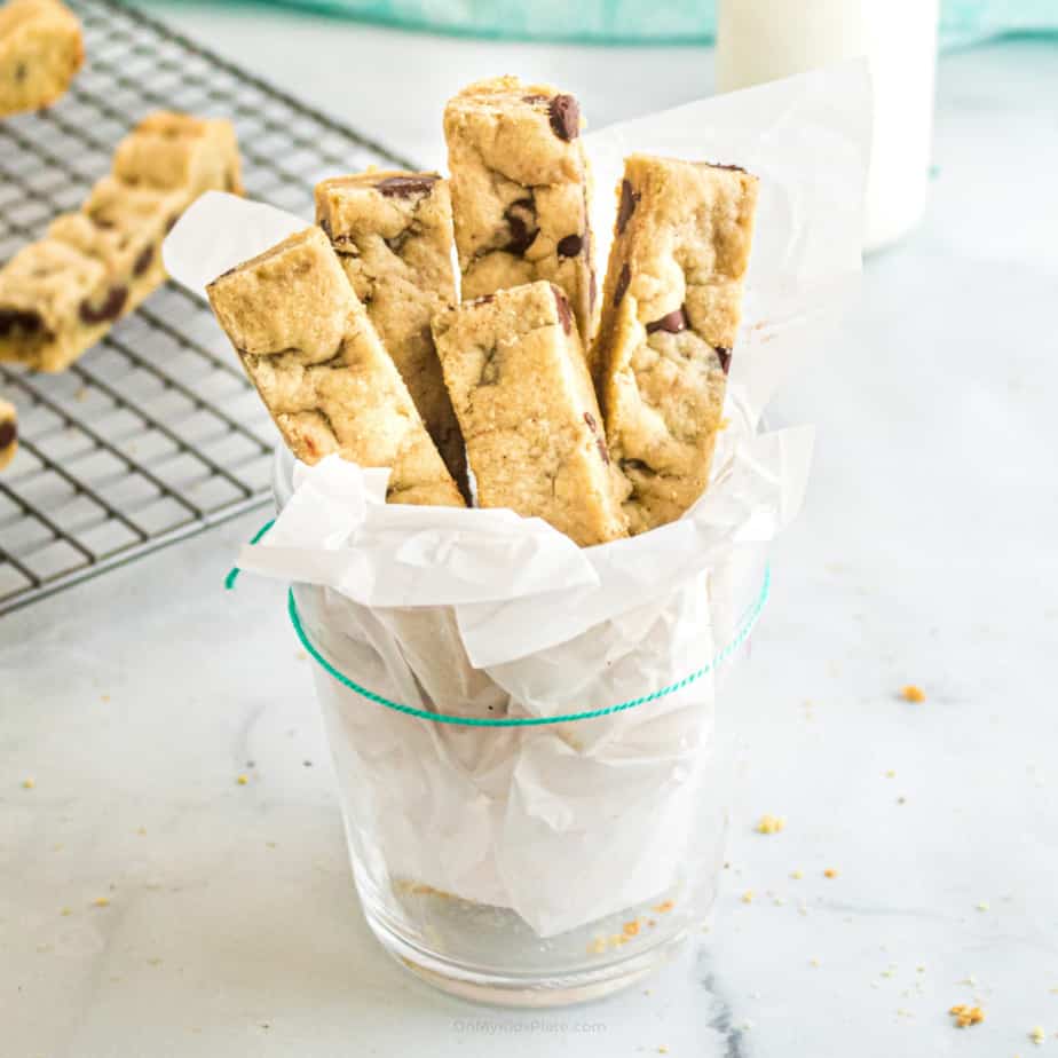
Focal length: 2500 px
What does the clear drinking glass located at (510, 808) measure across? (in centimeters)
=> Approximately 9.8 centimetres
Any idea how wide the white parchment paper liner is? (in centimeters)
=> Approximately 16.1 centimetres
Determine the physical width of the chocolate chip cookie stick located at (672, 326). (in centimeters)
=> Approximately 2.3 centimetres
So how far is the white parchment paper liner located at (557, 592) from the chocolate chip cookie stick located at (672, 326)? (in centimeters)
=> Approximately 5.9 centimetres
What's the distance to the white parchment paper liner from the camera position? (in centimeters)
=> Approximately 41.8 centimetres
